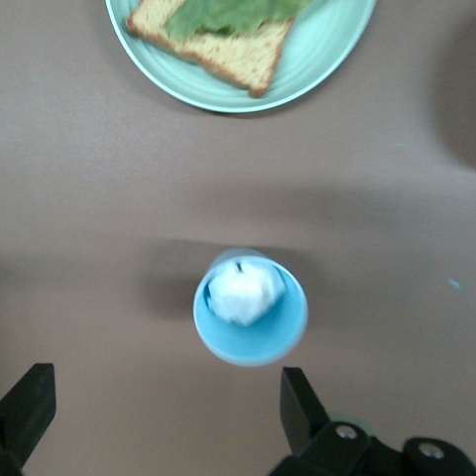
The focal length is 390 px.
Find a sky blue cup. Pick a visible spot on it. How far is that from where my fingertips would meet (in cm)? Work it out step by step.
Where the fingertips would meet: pixel (168, 387), depth: about 16.4 cm
Sky blue cup: pixel (259, 344), depth: about 28.8 cm
Ahead = object depth - fingertip depth = 28.8 - 16.4 = 12.4 cm
Right of the fingertips: about 6.0 cm
Down from the fingertips: about 1.5 cm
Total distance = sqrt(ahead^2 + right^2 + down^2) = sqrt(12.4^2 + 6.0^2 + 1.5^2) = 13.9 cm
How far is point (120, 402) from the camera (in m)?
0.37
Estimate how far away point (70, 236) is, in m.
0.34
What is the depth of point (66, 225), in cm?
34.2
